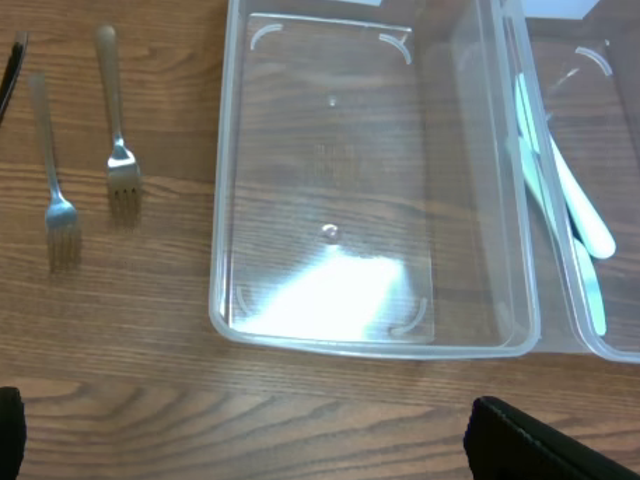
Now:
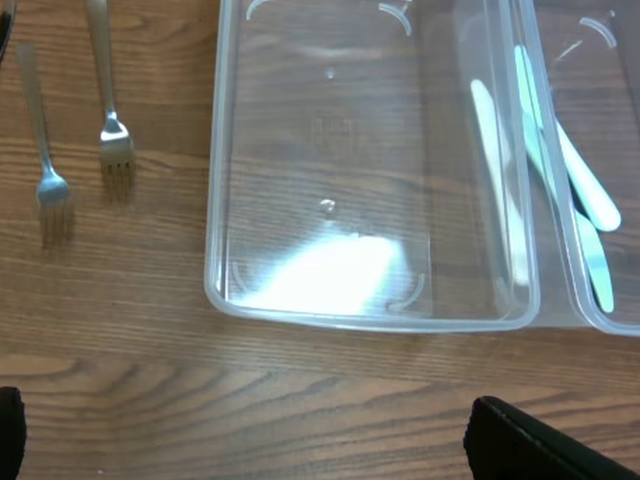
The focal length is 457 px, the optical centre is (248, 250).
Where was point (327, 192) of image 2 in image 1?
[329, 217]
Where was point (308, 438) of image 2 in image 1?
[312, 463]
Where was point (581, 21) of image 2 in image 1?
[577, 50]
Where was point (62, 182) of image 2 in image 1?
[70, 207]
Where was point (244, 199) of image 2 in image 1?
[248, 224]
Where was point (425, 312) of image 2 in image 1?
[427, 336]
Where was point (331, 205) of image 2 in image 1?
[333, 229]
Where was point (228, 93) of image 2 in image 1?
[233, 120]
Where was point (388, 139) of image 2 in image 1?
[389, 165]
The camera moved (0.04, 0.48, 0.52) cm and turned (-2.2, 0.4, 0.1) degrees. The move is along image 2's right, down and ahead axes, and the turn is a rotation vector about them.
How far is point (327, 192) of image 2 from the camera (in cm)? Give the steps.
Match in image 1: (329, 217)
Lens distortion: small
Without the rotation = (329, 217) rotated by (2.2, -0.4, -0.1) degrees = (326, 199)
Parallax in y = 199 − 192 = 7 px, too small to triangulate
Depth by eye ≈ 35.7 cm
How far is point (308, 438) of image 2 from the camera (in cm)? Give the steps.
Match in image 1: (312, 463)
Lens distortion: small
Without the rotation = (312, 463) rotated by (2.2, -0.4, -0.1) degrees = (308, 442)
Parallax in y = 442 − 438 = 4 px, too small to triangulate
Depth by eye ≈ 31.1 cm
